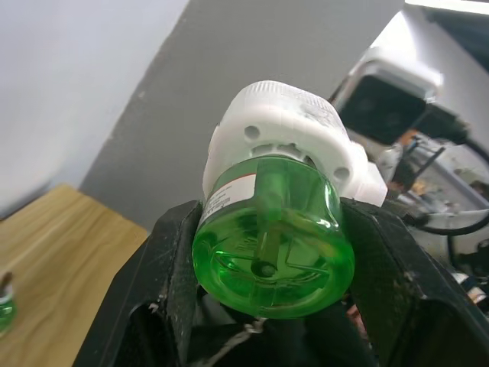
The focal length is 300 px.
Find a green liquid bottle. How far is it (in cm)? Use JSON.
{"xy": [272, 252], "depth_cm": 7.8}
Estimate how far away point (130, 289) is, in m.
0.061
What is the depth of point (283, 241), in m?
0.076
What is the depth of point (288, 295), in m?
0.087
